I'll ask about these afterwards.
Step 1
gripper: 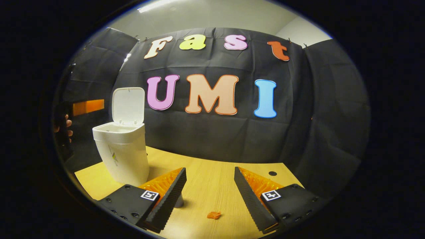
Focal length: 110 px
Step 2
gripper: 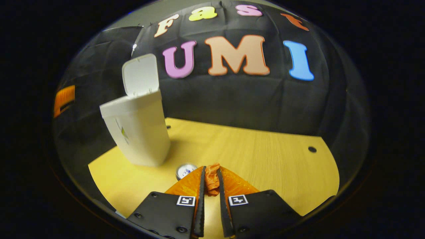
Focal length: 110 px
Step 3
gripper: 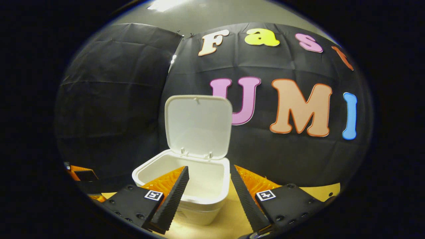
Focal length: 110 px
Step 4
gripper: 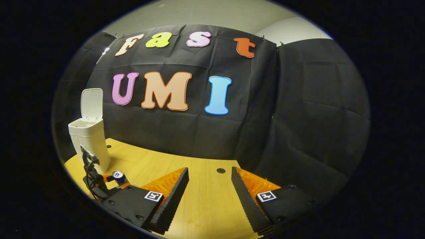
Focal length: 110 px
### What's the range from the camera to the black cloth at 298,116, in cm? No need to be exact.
53 centimetres or so.

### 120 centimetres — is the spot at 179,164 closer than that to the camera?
Yes.

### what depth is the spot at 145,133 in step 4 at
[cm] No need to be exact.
Approximately 73 centimetres.

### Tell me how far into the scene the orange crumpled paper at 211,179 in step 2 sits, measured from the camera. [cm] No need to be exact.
Somewhere near 12 centimetres.

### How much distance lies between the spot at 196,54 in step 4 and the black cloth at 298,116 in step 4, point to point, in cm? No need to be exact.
About 84 centimetres apart.

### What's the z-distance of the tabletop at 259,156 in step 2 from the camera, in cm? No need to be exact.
The camera is 39 centimetres from the tabletop at 259,156 in step 2.

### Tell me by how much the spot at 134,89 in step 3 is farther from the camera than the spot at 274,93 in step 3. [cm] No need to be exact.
About 20 centimetres.

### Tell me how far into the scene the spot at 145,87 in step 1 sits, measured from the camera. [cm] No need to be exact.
I'd estimate 74 centimetres.

